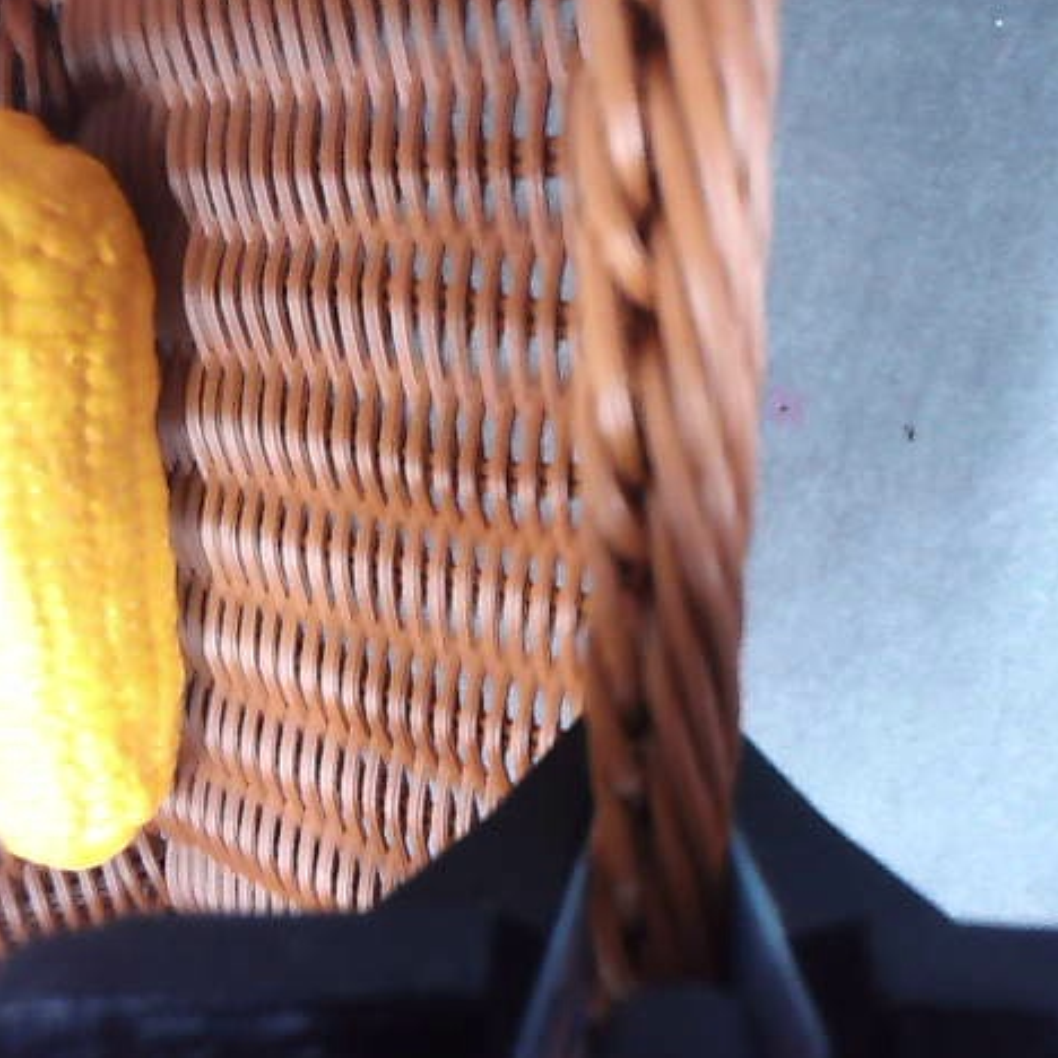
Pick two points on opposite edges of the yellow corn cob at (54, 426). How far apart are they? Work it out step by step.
True span ≈ 13.7 cm
Opposite edges: (54, 141), (54, 866)
Span in pixels = 866 − 141 = 725 px
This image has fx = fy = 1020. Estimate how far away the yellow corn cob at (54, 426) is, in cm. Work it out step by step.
Depth = focal length × true span ÷ span in pixels = 1020 × 13.7 ÷ 725 = 19.3 cm
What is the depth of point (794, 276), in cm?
29.8
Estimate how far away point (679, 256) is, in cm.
8.5
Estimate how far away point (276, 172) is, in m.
0.184
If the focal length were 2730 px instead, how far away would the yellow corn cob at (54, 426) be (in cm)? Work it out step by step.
Depth = focal length × true span ÷ span in pixels = 2730 × 13.7 ÷ 725 = 51.6 cm
